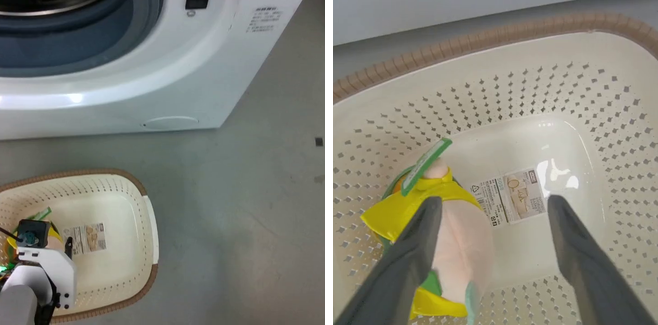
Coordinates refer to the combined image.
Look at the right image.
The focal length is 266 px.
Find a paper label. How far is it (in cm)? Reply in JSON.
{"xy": [512, 196], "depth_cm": 32.6}
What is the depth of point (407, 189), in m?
0.200
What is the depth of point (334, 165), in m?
0.231
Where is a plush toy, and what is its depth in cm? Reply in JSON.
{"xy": [459, 243], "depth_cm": 17.5}
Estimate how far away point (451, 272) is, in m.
0.173
